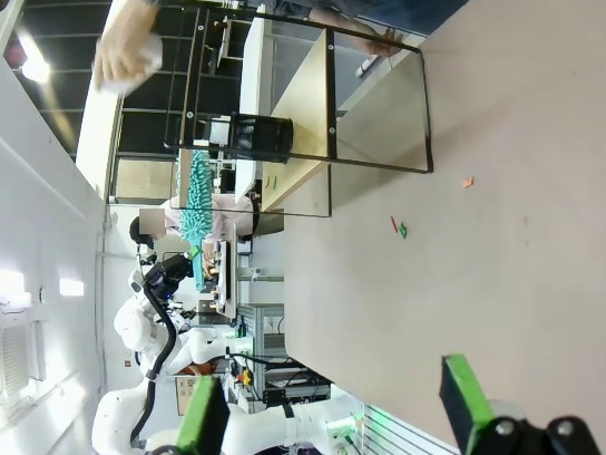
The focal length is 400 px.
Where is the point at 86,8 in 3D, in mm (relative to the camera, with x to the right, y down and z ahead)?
(-3441, -3495, 5025)

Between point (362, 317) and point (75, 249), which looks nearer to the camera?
point (362, 317)

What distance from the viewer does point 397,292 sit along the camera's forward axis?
24.63 inches

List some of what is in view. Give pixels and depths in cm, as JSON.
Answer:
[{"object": "shelf", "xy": [299, 98], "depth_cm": 62.7}]

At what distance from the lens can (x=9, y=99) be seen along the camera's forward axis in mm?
2266

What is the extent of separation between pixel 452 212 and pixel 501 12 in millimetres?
268

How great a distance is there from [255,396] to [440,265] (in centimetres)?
227.5

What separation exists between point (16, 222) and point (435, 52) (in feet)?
10.715

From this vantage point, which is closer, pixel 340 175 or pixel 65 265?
pixel 340 175

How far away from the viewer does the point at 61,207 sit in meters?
3.732

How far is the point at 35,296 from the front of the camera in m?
3.013

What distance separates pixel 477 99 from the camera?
45.1 cm

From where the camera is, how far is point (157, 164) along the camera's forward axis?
6.201 m

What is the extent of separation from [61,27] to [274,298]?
545.3 cm

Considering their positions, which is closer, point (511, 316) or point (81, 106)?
point (511, 316)

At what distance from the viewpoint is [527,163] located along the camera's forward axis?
0.375 meters

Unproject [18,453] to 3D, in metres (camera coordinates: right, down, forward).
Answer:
(-2.226, 1.679, 2.156)

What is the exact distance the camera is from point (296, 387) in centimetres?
251.3
